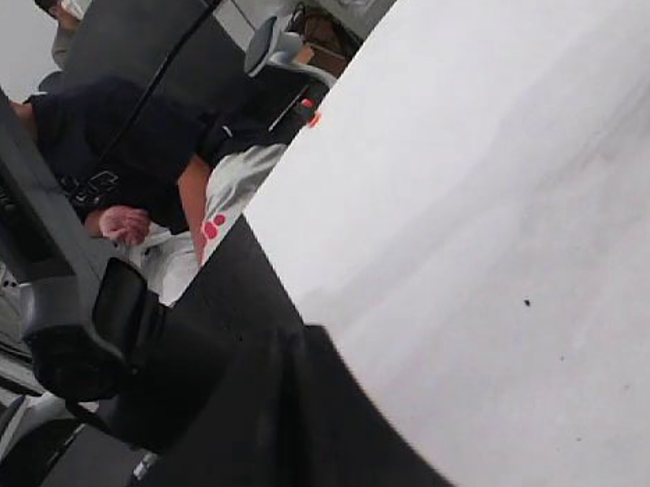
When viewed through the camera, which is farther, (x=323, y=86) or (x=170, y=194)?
(x=323, y=86)

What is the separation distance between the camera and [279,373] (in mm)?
100

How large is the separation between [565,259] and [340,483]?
0.977 feet

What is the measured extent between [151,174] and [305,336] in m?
1.320

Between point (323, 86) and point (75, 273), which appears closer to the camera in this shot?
point (75, 273)

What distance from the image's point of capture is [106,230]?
1.353 meters

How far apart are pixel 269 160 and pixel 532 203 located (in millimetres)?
1044

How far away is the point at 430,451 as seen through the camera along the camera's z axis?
13.96 inches

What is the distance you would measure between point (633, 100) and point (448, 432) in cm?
19.6

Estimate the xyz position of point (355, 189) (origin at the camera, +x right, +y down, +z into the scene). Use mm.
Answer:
(25, -43, 553)

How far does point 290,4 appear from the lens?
2522mm

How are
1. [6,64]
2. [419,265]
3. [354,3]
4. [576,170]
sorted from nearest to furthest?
[576,170], [419,265], [354,3], [6,64]

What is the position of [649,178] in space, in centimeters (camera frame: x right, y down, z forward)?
(15.2, -3.1, 33.2)

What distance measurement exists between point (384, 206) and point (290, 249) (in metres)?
0.118

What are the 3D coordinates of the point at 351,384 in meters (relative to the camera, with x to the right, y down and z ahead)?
(0.004, 0.020, 0.097)

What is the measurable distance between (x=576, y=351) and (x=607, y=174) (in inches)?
3.76

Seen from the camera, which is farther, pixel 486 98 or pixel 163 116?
pixel 163 116

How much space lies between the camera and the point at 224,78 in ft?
5.105

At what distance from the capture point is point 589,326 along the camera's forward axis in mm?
318

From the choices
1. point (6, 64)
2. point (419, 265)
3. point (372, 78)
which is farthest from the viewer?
point (6, 64)

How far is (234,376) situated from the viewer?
0.099m

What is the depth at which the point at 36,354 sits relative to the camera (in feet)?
1.352

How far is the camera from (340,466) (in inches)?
3.06
